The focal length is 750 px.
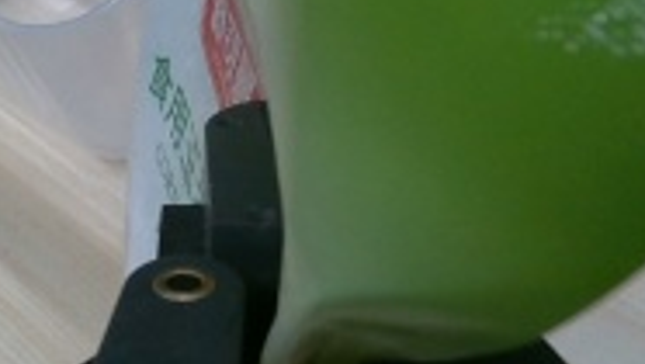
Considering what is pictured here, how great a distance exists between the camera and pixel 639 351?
25.2cm

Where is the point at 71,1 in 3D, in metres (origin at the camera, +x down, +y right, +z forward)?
(-0.083, -0.115, 0.327)

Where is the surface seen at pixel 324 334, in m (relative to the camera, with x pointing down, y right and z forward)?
(0.014, 0.000, 0.072)

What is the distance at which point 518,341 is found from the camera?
0.07 m

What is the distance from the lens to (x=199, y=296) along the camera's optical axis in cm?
7.3

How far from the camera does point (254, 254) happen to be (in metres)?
0.08

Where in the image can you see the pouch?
(511, 32)

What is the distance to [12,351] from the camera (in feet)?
0.81

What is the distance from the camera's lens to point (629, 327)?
0.837 ft

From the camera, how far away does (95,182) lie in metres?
0.28

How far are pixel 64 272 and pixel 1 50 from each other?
0.08m

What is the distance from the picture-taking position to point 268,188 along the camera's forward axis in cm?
8.7
